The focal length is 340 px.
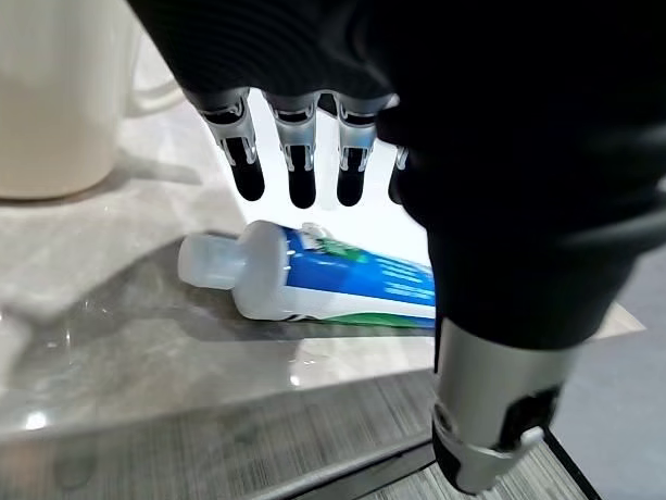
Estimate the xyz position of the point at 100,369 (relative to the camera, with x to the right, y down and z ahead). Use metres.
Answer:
(-0.095, 0.049, 0.140)

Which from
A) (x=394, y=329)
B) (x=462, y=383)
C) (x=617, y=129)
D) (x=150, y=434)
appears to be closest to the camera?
(x=617, y=129)

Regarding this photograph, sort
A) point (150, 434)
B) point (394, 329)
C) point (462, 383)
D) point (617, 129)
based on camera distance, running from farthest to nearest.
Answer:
point (394, 329)
point (150, 434)
point (462, 383)
point (617, 129)

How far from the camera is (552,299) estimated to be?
69 millimetres

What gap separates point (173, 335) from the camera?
0.517ft

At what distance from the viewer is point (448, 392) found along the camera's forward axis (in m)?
0.098

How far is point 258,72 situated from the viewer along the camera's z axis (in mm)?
69

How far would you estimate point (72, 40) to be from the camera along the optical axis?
0.146 metres

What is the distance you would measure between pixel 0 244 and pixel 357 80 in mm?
162

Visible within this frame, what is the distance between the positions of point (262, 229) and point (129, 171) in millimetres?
98

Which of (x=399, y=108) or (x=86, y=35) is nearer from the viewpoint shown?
(x=399, y=108)

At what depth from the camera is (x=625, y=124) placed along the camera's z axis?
51 mm

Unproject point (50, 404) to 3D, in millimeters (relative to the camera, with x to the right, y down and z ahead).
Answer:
(-106, 58, 128)

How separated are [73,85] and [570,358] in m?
0.212

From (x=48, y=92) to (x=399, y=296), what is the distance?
188 millimetres

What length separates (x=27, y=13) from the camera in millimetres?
133

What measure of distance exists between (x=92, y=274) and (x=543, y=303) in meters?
0.172

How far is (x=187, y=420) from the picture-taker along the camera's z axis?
0.149 meters

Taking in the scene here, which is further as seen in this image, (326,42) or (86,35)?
(86,35)

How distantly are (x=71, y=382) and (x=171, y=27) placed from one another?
0.136m

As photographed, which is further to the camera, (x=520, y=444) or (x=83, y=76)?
(x=83, y=76)

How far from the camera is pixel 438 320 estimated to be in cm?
9.3

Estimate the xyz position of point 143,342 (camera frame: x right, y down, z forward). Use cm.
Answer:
(-8.3, 4.1, 15.1)
